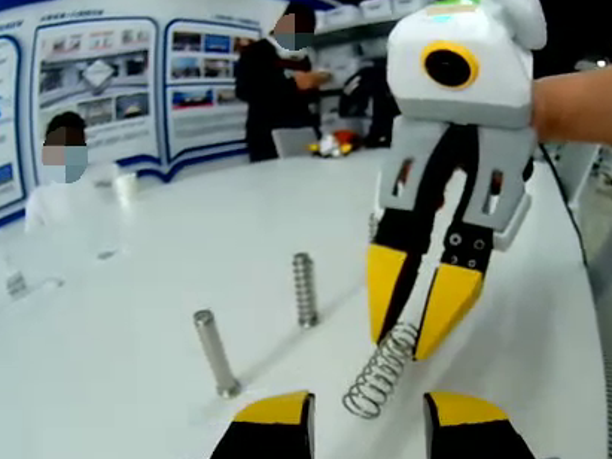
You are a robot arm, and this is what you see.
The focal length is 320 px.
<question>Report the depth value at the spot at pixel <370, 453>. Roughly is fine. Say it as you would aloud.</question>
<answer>One hundred twenty-six millimetres</answer>
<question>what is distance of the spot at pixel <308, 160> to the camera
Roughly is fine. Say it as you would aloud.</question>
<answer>One thousand three hundred twelve millimetres</answer>
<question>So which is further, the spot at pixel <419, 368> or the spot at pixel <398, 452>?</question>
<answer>The spot at pixel <419, 368></answer>
